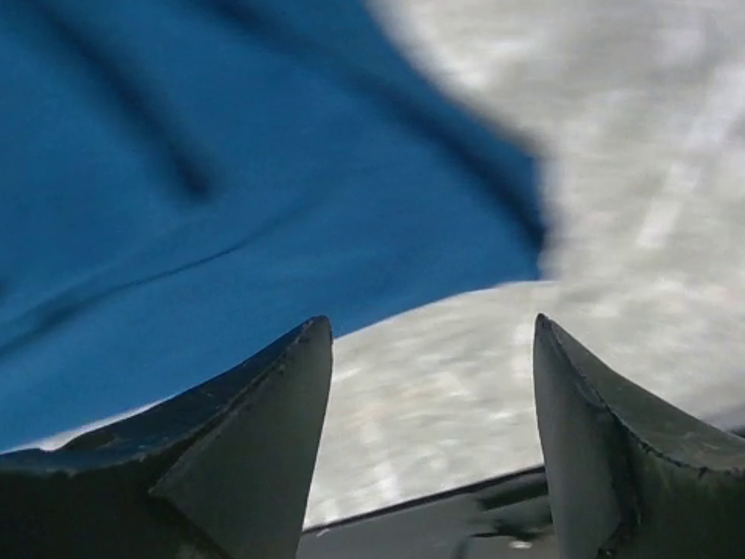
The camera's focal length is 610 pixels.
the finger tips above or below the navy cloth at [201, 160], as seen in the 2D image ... Below.
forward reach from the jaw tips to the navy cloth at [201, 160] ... 0.087m.
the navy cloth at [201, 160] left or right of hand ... Left.
